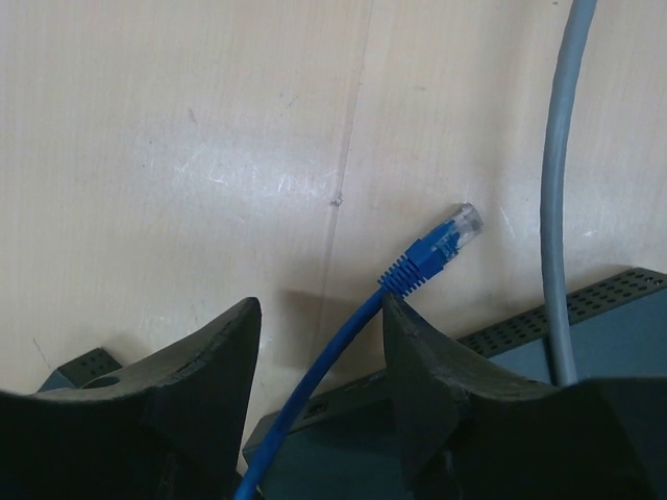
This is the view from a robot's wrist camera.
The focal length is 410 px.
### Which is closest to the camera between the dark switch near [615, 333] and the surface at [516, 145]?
dark switch near [615, 333]

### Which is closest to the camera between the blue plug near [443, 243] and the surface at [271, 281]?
blue plug near [443, 243]

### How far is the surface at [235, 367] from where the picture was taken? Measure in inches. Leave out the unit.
4.1

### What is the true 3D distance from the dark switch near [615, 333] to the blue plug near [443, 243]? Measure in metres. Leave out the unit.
0.061

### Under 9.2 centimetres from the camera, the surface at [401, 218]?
No

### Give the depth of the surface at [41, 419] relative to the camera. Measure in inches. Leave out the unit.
1.6

